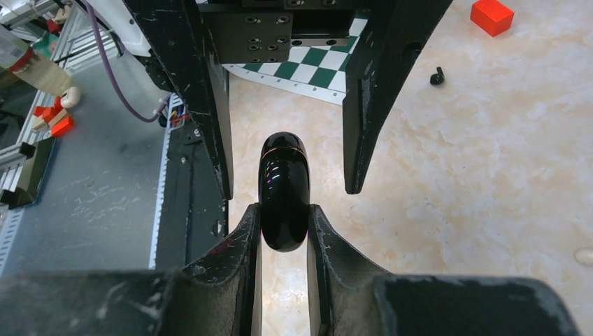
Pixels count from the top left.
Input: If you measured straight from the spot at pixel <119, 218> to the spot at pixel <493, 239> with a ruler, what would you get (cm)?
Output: 54.1 centimetres
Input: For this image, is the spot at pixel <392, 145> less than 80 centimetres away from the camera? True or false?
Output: True
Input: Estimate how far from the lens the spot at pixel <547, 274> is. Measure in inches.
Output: 11.2 inches
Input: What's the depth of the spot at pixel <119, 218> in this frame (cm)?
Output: 50.7 centimetres
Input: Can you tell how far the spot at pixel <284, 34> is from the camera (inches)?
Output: 5.9 inches
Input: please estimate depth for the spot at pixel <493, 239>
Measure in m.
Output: 0.312 metres
